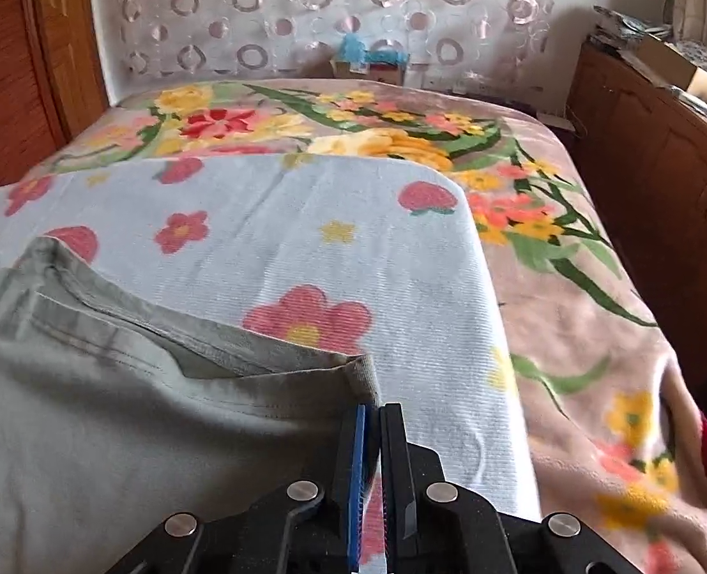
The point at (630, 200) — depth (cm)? approx. 116.5 cm
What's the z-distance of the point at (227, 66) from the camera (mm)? approx. 1645 mm
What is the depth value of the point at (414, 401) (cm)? approx. 15.4 cm
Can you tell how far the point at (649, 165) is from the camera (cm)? approx. 103.7 cm
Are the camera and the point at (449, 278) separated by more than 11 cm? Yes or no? yes
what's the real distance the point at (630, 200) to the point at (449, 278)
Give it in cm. approx. 137.2 cm
